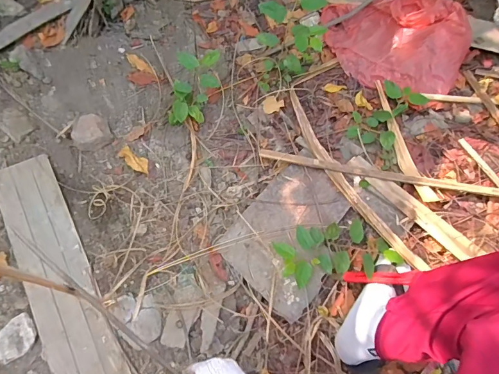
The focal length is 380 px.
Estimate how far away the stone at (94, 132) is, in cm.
83.4
